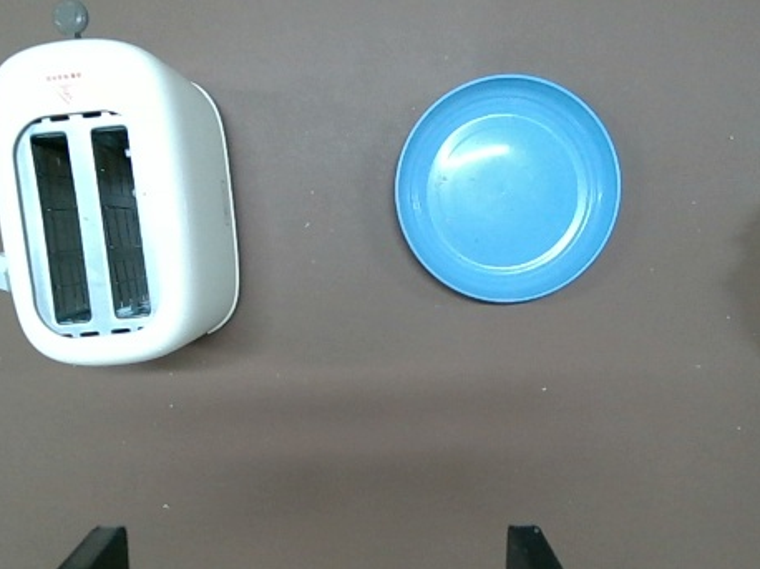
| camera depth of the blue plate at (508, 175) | 23 inches |
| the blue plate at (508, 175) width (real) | 8 inches |
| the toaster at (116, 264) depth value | 18 inches |
